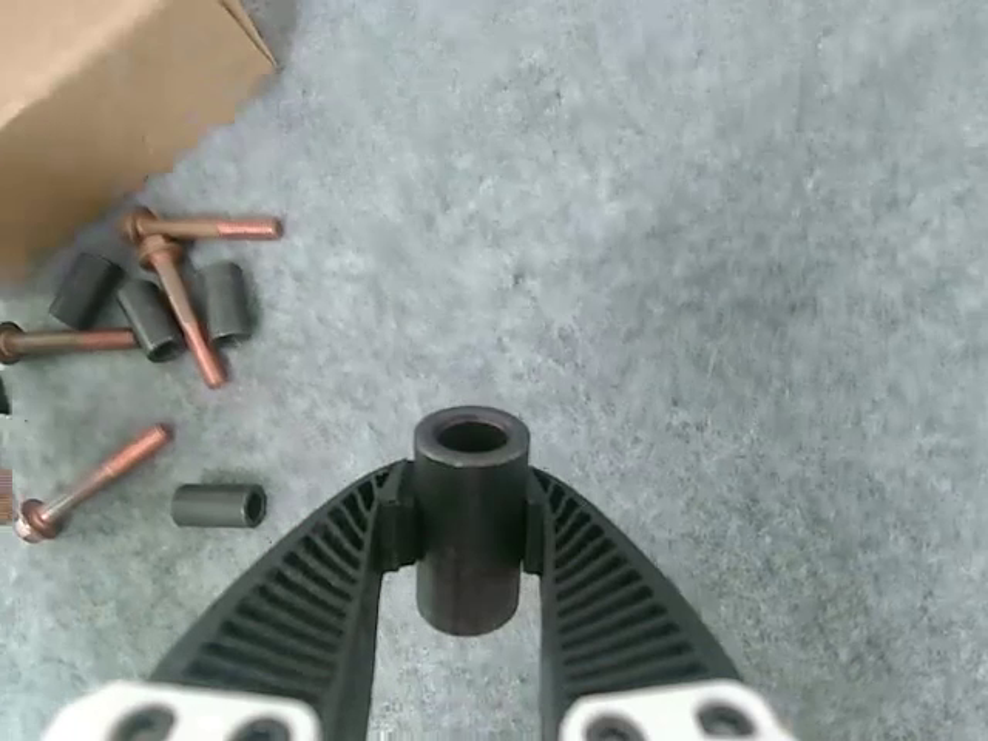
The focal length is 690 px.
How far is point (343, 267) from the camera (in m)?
0.311
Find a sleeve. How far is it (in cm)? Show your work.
Location: (471, 548)
Edges: (469, 406), (469, 635)
Apparent size = 635 - 406 = 229 px
Actual size: about 4.3 cm
Distance from the camera = focal length * actual size / apparent size = 690 * 4.3 / 229 = 13.0 cm
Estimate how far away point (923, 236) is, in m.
0.264
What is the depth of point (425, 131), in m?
0.316
